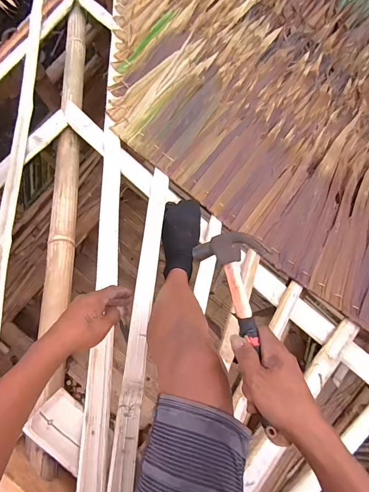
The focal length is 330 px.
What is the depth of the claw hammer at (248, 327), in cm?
41.1
